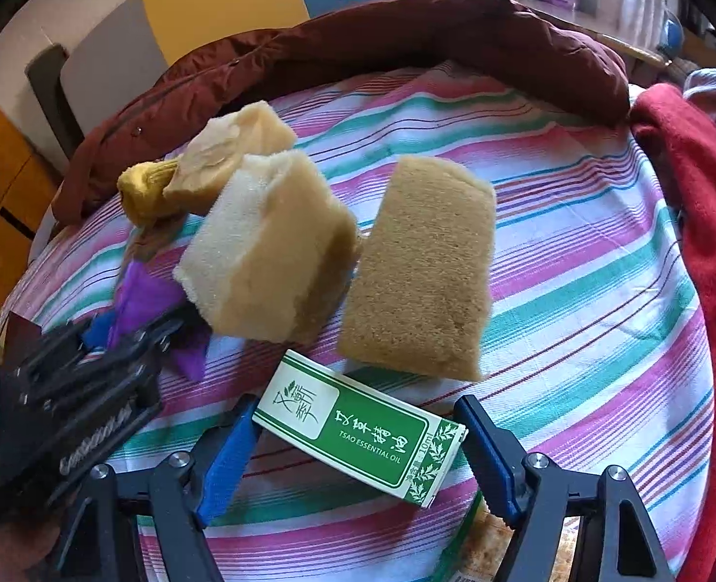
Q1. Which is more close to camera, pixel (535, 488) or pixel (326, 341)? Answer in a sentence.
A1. Of pixel (535, 488) and pixel (326, 341), the shallower in depth is pixel (535, 488).

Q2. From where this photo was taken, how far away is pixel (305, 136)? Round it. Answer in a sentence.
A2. The image puts pixel (305, 136) at a depth of 21 cm.

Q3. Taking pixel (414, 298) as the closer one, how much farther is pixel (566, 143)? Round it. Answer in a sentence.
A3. Depth-wise, pixel (566, 143) exceeds pixel (414, 298) by 8 cm.

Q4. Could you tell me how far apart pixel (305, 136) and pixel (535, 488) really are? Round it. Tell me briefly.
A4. Straight-line distance, pixel (305, 136) to pixel (535, 488): 25 cm.

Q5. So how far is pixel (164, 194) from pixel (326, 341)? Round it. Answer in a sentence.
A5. Between pixel (164, 194) and pixel (326, 341), the distance is 13 cm.

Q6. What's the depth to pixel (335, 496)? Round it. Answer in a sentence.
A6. The camera is separated from pixel (335, 496) by 10 cm.

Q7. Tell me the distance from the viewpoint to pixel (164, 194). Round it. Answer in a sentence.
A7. The camera is separated from pixel (164, 194) by 14 cm.

